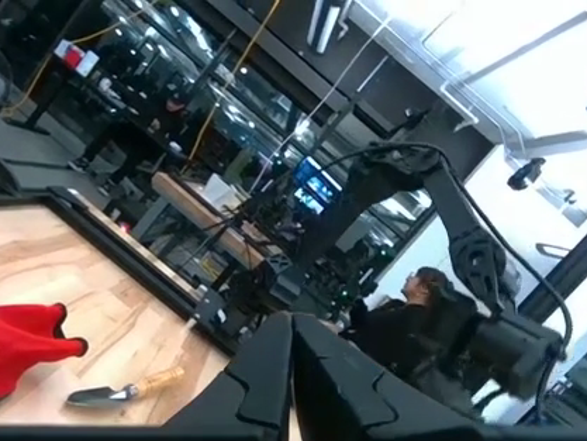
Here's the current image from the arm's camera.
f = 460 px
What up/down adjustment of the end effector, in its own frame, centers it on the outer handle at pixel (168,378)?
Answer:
10.0 inches down
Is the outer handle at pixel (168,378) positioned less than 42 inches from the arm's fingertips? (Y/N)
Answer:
Y
